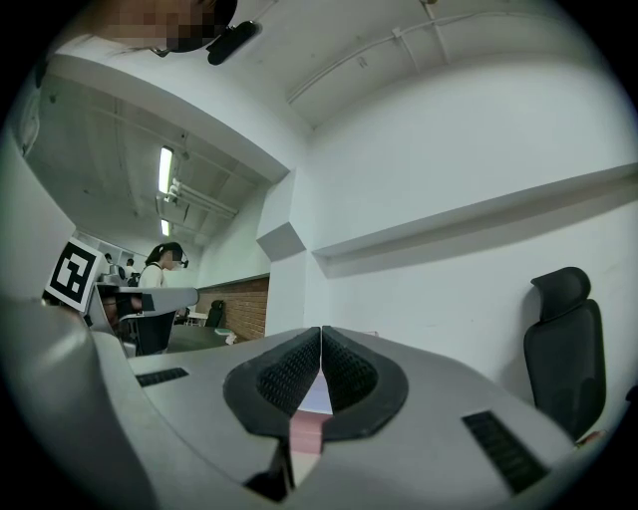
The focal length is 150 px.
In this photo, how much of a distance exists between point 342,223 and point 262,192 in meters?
1.740

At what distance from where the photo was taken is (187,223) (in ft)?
11.833

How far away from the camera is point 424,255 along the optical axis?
0.652 m

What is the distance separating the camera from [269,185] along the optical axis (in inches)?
77.76

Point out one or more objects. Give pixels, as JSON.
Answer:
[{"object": "person", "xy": [161, 269]}]

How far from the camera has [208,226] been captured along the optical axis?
149.58 inches

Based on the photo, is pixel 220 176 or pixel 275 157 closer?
pixel 275 157

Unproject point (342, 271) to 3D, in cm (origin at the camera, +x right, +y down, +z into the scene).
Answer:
(13.8, 11.5, 94.4)

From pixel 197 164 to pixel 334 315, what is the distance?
10.631 feet

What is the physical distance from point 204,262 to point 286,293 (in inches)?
180.76

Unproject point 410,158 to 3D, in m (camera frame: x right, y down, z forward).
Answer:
(0.481, -0.509, 0.660)

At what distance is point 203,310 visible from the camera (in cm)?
326.0

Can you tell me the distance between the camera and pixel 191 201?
91.13 inches

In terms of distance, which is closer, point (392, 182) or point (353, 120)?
point (392, 182)

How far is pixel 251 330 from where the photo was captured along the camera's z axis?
4.893 feet

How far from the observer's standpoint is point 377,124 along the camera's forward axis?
0.896m

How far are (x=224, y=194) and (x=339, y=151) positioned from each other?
8.713ft

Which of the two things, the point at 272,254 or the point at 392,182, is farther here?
the point at 272,254
